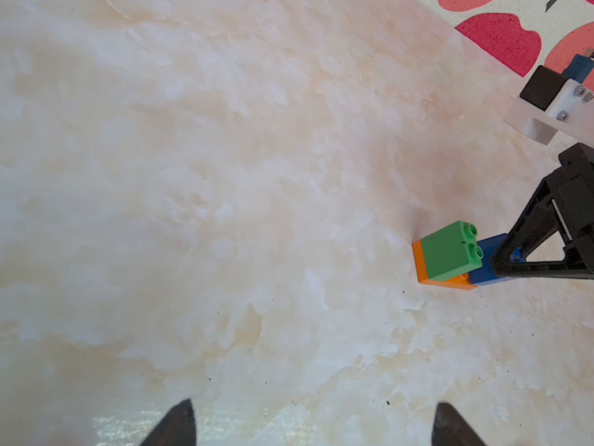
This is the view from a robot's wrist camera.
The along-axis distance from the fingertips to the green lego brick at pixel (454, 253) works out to 175 mm.
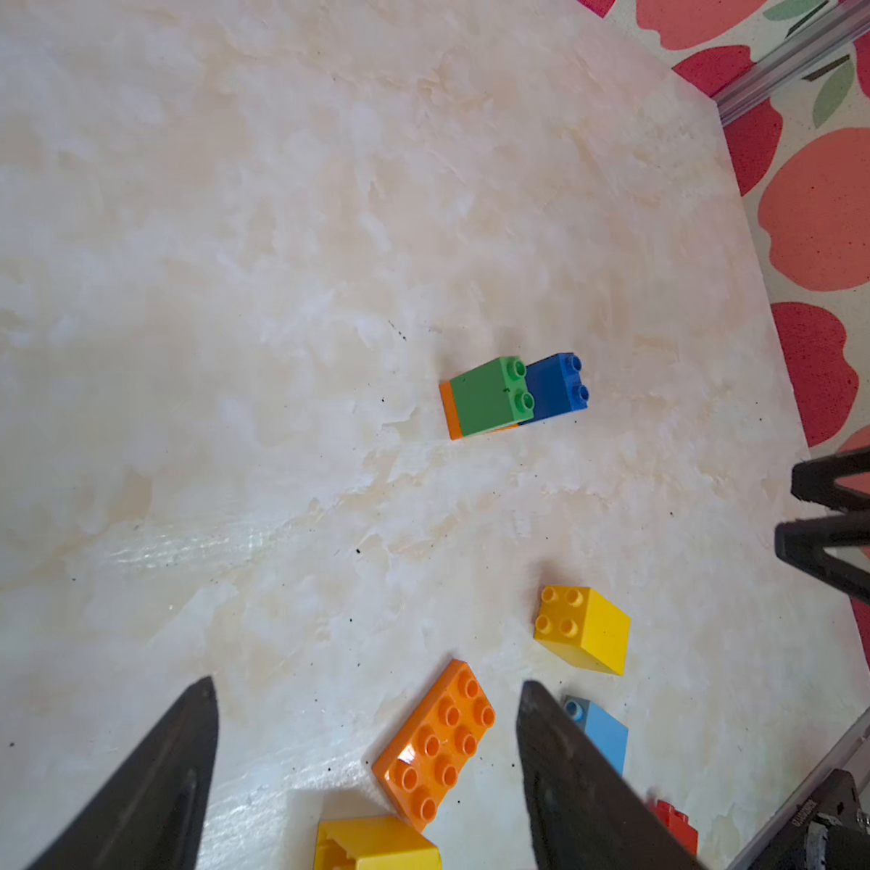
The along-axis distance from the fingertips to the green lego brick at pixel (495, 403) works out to 166 mm.
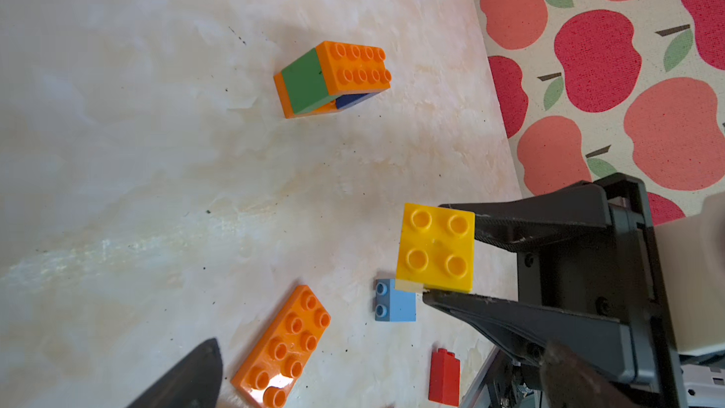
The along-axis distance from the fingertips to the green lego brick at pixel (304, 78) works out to 170 mm.
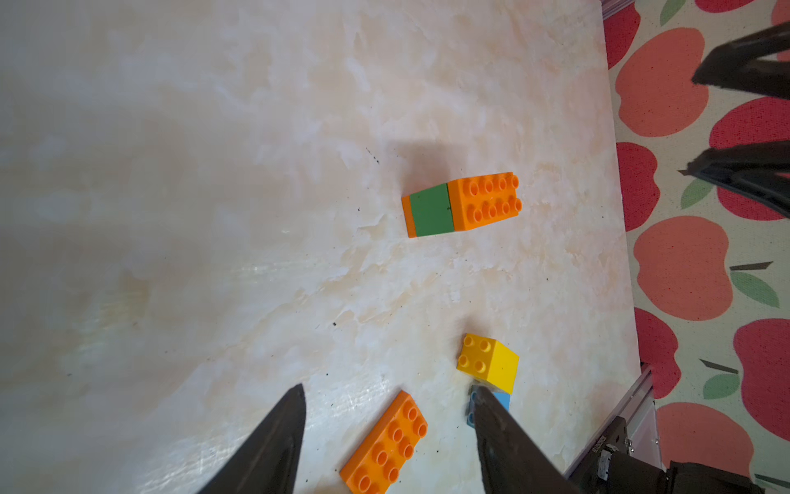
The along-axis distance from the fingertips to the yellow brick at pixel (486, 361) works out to 99 mm.
